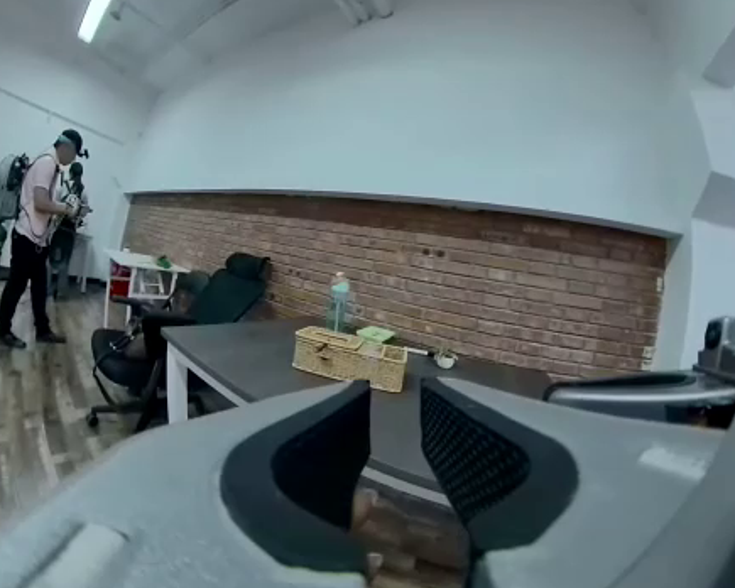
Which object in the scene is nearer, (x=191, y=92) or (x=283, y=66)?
(x=283, y=66)

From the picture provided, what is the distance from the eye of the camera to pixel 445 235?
1.155 meters

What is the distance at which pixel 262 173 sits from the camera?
1.525 m

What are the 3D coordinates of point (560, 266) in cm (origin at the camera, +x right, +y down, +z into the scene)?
(84.5, -10.2, 92.7)

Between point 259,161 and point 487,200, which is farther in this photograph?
point 259,161

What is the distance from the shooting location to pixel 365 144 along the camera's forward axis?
1192mm

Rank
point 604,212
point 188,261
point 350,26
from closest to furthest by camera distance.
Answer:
point 604,212
point 350,26
point 188,261

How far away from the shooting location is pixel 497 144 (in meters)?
0.904

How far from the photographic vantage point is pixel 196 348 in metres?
0.686

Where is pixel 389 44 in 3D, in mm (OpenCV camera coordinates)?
(82, -1529, 1129)

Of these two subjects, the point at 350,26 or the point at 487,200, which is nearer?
the point at 487,200

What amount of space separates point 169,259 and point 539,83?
3291 mm

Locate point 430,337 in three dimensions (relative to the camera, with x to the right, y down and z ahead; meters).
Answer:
(0.293, 0.210, 1.190)

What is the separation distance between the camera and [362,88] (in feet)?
3.956

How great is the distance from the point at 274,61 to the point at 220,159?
0.948 meters

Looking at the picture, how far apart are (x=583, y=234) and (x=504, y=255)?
1.280ft

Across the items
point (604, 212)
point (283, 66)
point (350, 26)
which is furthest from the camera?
point (283, 66)

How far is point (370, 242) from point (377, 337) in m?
0.502

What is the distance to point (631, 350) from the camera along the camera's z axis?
30.77 inches

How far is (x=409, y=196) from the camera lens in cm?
110.2

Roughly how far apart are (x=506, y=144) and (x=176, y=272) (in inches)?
101.13

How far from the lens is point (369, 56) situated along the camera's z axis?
1.191 metres

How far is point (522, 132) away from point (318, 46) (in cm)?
165.9
